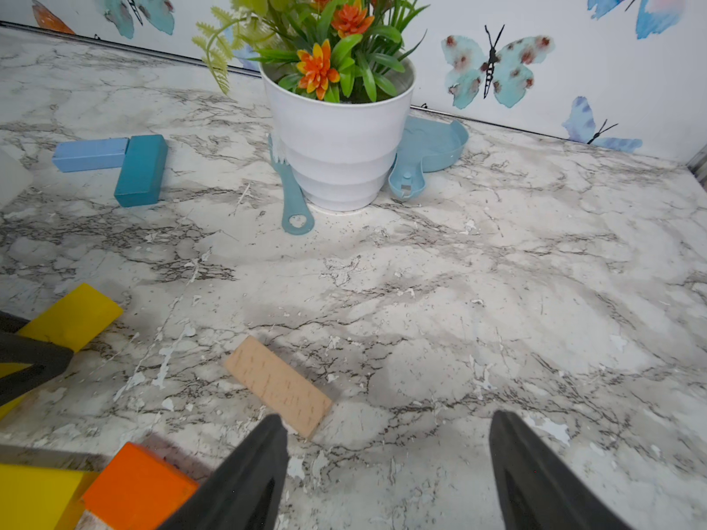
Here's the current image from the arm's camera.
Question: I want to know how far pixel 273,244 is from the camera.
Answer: 28.6 cm from the camera.

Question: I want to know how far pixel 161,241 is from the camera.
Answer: 28.2 cm from the camera.

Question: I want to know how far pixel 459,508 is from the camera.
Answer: 17.6 cm from the camera.

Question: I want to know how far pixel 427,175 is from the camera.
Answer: 35.6 cm from the camera.

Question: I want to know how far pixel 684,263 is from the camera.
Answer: 29.3 cm from the camera.

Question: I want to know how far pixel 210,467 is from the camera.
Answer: 18.9 cm from the camera.

